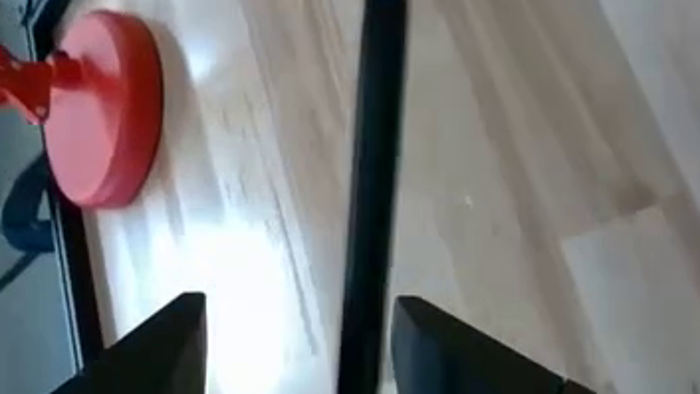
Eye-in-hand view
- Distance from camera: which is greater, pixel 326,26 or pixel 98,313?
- pixel 98,313
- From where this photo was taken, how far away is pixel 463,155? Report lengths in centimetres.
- 26.3cm
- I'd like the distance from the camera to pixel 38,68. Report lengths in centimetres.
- 43.7cm
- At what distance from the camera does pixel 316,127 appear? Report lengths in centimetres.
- 32.2cm
